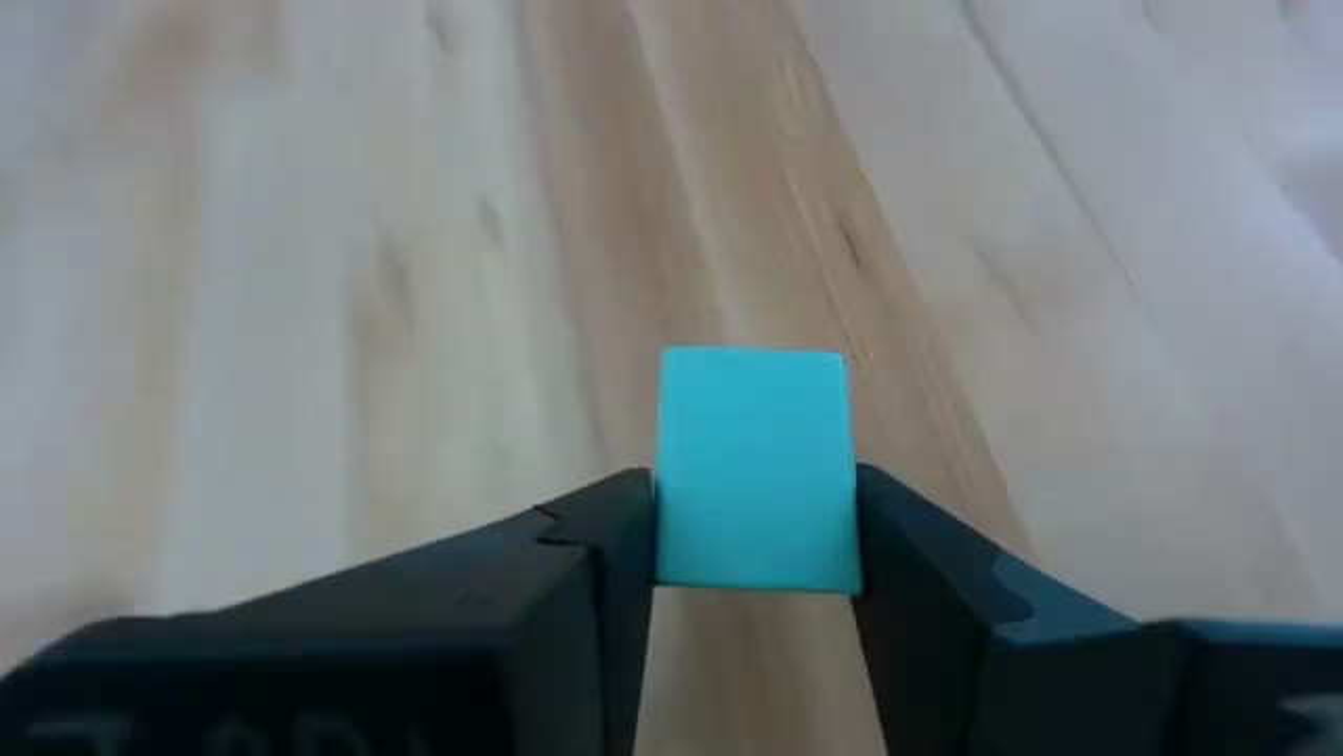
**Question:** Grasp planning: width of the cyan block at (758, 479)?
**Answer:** It's about 3 cm across.

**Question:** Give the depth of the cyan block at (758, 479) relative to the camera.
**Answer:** It's 10 cm away.

